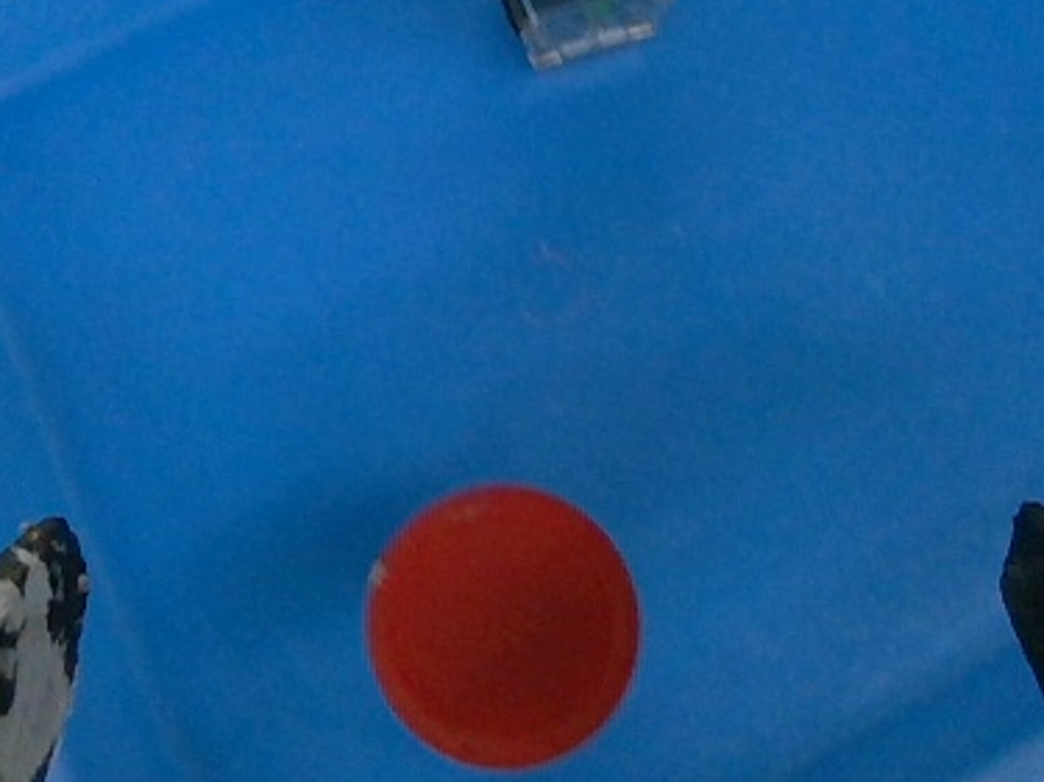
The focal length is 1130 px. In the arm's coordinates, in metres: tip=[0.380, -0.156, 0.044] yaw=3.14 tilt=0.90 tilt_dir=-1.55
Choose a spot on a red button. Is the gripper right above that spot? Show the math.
Red button: pixel (505, 627)
Spot straight below the gripper: (539, 613)
Gap right in the image ≈ -0.005 m
Gap up in the image ≈ -0.002 m
Image right, in the arm's axes = (cos(yaw), sin(yaw)) = (cos(3.14), sin(3.14)) = (-1.000, 0.002)
Image up, in the arm's axes = (-sin(yaw), cos(yaw)) = (-0.002, -1.000)
Move = gap right * image right + gap up * image up = -0.005 * (-1.000, 0.002) + (-0.002) * (-0.002, -1.000) = (0.005, 0.002) m
Goal = tip + move = (0.380, -0.156) + (0.005, 0.002) = (0.385, -0.154) m
Length of the move = sqrt(0.005^2 + 0.002^2) = 0.005 m
Lined up (within 0.02 m)? 0.005 < 0.02, so yes
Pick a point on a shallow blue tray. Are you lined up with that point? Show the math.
Shallow blue tray: pixel (238, 246)
Spot straight below the gripper: (539, 613)
Gap right in the image ≈ -0.063 m
Gap up in the image ≈ 0.091 m
Image right, in the arm's axes = (cos(yaw), sin(yaw)) = (cos(3.14), sin(3.14)) = (-1.000, 0.002)
Image up, in the arm's axes = (-sin(yaw), cos(yaw)) = (-0.002, -1.000)
Move = gap right * image right + gap up * image up = -0.063 * (-1.000, 0.002) + 0.091 * (-0.002, -1.000) = (0.063, -0.091) m
Goal = tip + move = (0.380, -0.156) + (0.063, -0.091) = (0.443, -0.247) m
Length of the move = sqrt(0.063^2 + (-0.091)^2) = 0.111 m
Lined up (within 0.02 m)? 0.111 >= 0.02, so no
